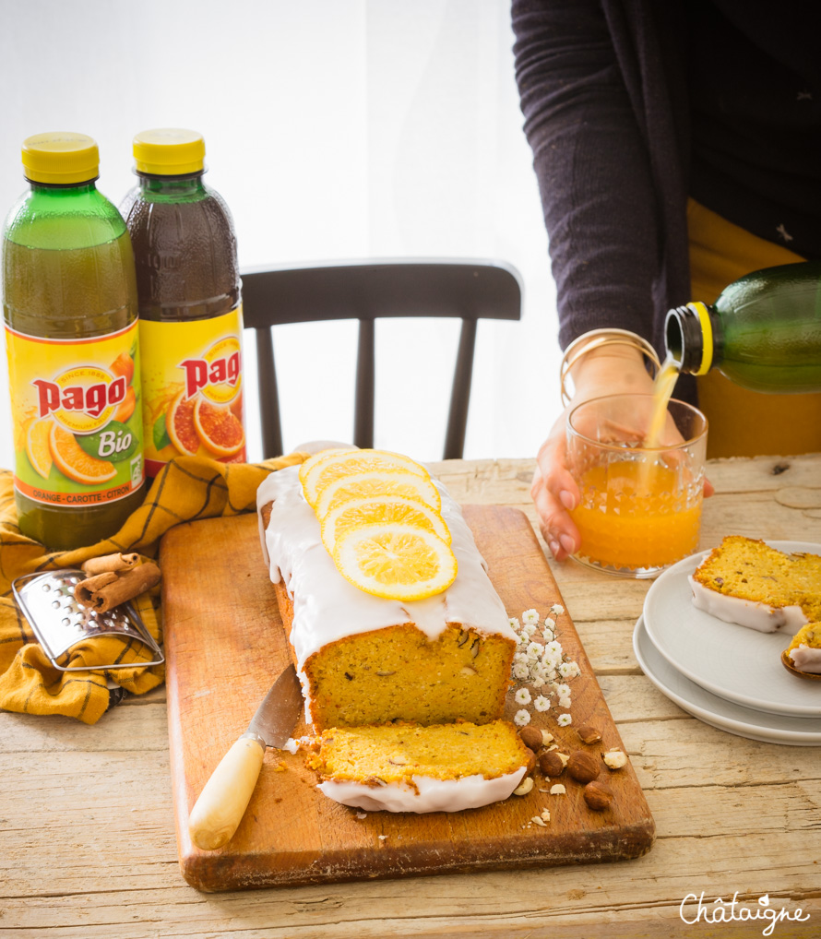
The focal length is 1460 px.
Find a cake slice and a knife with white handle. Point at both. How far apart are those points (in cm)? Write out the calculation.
Cake slice: pixel (422, 766), depth ≈ 68.5 cm
Knife with white handle: pixel (244, 765), depth ≈ 68.1 cm
Difference in the image plane ≈ 8.3 cm
Depth difference = 68.5 - 68.1 = 0.4 cm
Total distance = √(difference in the image plane² + depth difference²) = √(8.3² + 0.4²) = 8.3 cm
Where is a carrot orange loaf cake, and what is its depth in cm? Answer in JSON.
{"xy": [381, 630], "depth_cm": 70.1}
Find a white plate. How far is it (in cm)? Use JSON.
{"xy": [727, 646], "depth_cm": 77.5}
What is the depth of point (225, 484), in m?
0.892
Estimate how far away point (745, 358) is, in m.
0.810
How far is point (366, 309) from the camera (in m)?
1.076
